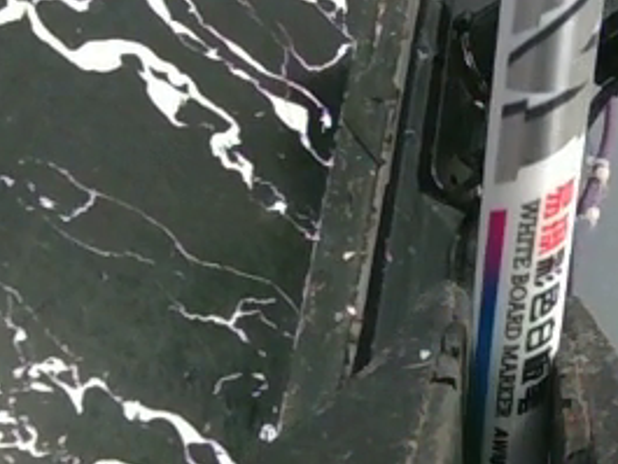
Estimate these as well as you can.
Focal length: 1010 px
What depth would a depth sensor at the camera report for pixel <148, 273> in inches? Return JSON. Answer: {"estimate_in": 13.9}
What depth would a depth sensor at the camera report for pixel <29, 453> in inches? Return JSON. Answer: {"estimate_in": 12.0}
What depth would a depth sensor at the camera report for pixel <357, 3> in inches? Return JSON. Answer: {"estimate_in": 19.3}
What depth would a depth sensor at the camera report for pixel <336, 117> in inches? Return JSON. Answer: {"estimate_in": 17.6}
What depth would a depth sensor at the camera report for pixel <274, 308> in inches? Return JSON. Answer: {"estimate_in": 15.1}
